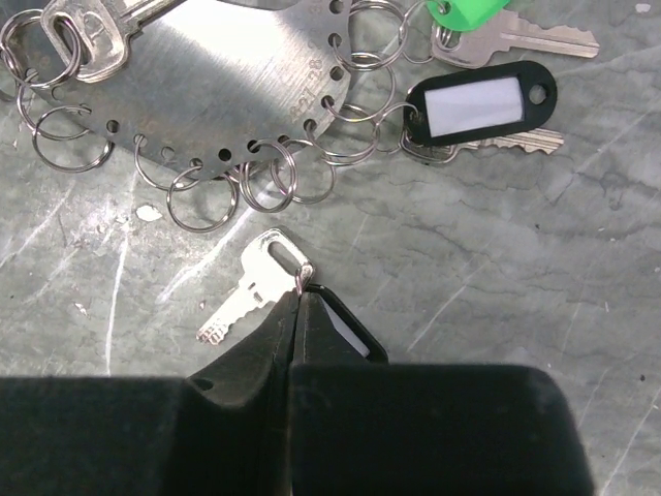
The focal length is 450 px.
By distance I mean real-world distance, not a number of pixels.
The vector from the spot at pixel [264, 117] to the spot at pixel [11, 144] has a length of 3.5 inches.
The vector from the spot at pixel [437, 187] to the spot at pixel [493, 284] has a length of 1.6 inches.
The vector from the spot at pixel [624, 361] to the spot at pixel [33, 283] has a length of 8.7 inches.
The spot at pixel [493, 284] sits 6.3 inches from the camera.
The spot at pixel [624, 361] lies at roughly 6.6 inches from the camera.
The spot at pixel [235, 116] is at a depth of 5.6 inches.
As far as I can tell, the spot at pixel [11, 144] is 5.9 inches from the camera.
